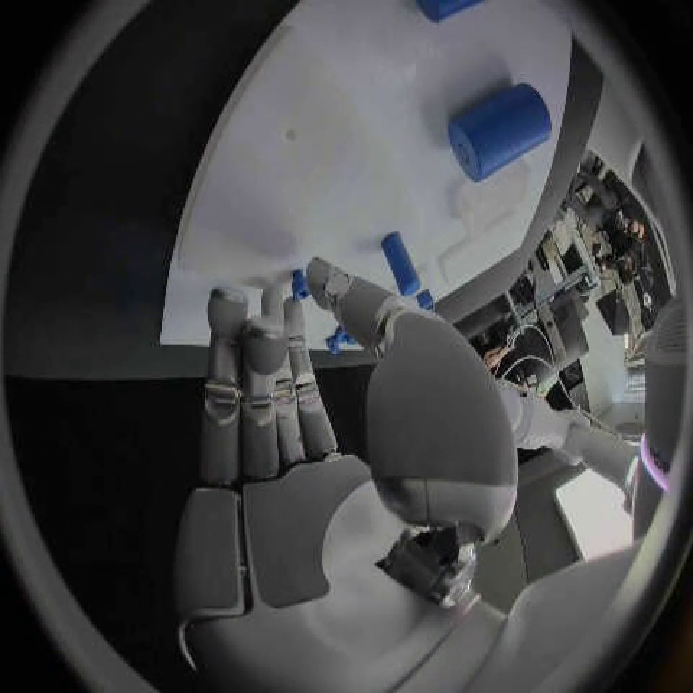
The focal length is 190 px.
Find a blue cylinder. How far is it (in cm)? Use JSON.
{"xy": [407, 280], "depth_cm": 12.5}
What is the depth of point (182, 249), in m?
0.082
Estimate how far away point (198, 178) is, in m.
0.067
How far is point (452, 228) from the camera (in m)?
0.165
